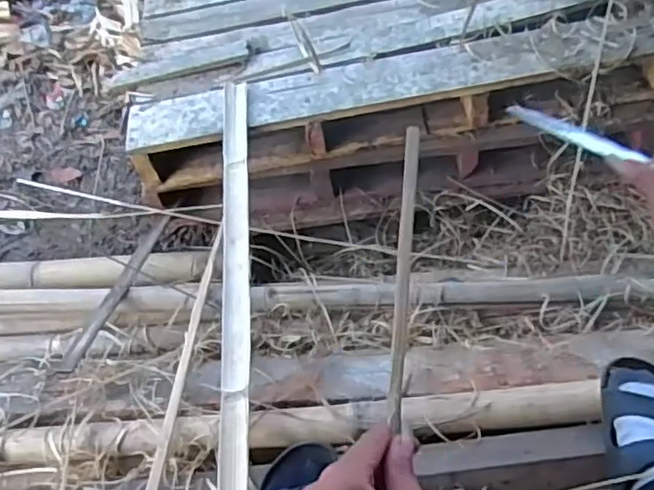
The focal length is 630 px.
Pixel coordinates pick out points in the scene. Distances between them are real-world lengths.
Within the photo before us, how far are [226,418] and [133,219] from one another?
767 mm

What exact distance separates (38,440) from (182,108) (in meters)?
0.606

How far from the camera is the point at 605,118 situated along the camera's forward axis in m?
1.135

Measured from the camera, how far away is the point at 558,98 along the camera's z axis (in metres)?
1.146

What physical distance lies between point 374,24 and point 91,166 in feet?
2.620

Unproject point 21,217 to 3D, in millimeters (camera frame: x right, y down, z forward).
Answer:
(-713, -64, 1473)

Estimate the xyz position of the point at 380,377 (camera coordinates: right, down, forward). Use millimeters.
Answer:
(78, 193, 918)

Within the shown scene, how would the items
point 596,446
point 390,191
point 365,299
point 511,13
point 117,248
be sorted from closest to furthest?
point 596,446, point 365,299, point 511,13, point 390,191, point 117,248

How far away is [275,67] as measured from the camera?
1.184m

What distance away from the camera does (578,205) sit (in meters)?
1.189

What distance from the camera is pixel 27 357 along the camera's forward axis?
3.631ft

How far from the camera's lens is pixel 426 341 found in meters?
0.969

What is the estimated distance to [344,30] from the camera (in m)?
1.219

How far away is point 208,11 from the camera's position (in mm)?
1319

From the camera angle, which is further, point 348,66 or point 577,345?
point 348,66

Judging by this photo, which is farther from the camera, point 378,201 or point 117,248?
point 117,248

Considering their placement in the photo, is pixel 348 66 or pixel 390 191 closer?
pixel 348 66

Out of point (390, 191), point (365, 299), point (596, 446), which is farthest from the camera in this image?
point (390, 191)

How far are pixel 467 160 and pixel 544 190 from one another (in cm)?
15.8

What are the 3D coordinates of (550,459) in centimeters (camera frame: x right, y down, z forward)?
(26.6, 25.6, 75.0)

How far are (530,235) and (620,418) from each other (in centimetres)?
55.3

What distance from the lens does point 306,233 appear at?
1.313m

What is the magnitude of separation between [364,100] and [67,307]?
63.5 cm
